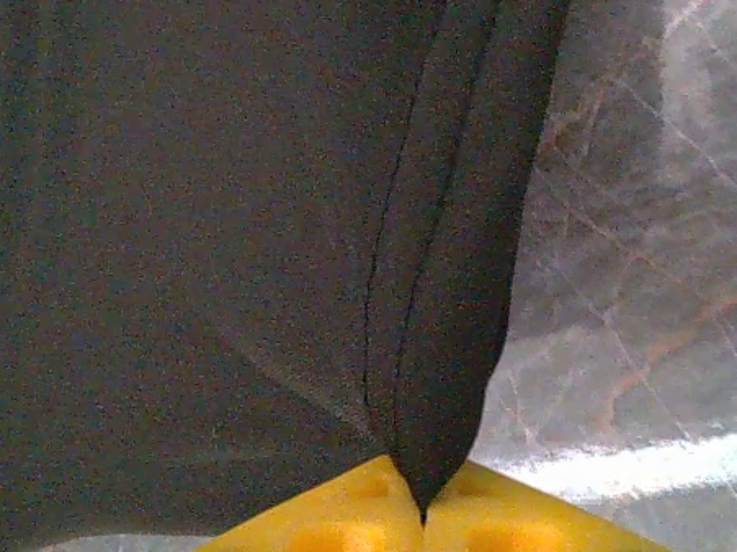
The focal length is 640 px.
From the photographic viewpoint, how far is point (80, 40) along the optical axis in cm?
19.4

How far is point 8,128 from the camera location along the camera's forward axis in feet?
0.73

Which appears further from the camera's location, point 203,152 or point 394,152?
point 203,152

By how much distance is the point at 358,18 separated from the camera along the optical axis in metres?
0.14

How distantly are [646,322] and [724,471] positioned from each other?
3.4 centimetres

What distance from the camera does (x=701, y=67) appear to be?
4.24 inches

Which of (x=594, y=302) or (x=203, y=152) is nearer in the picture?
(x=594, y=302)

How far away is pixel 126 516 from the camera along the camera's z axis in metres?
0.23

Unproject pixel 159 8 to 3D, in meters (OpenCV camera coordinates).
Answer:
(-0.057, -0.073, 0.176)

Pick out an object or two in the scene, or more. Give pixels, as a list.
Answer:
- hem (453, 268)

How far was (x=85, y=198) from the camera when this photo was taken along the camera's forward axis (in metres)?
0.21

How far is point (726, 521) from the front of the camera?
0.13 m

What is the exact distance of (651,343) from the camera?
0.12 meters

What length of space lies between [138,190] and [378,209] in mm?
81

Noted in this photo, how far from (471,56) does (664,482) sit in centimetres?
9.9

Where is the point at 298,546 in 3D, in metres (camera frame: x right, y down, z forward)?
(-0.007, 0.029, 0.072)

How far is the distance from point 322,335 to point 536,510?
4.14 inches

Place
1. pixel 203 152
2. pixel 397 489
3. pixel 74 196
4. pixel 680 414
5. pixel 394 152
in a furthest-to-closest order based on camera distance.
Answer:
pixel 74 196 → pixel 203 152 → pixel 394 152 → pixel 680 414 → pixel 397 489
